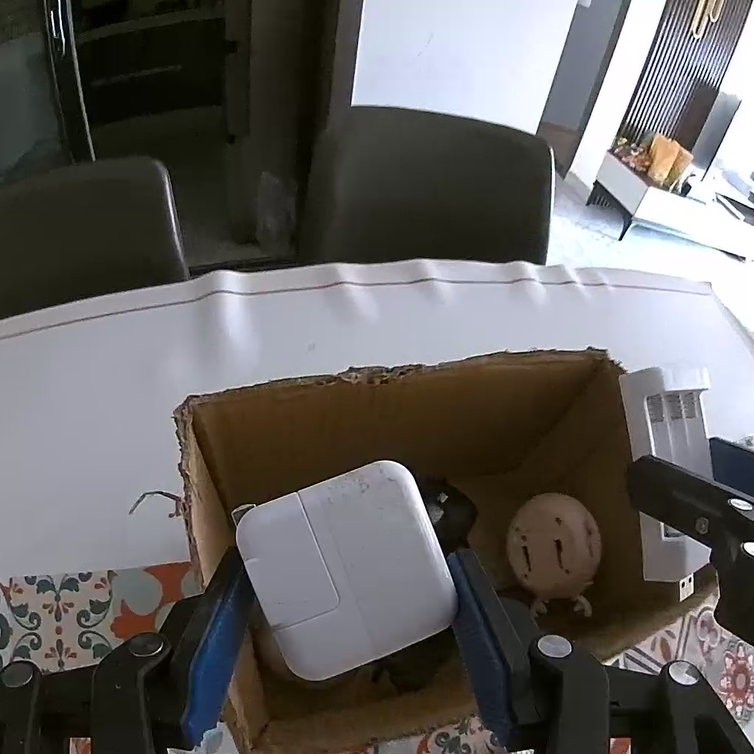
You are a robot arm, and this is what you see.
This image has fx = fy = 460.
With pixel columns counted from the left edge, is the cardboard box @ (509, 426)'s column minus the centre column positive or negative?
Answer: positive
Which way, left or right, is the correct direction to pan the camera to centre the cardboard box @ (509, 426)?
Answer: right
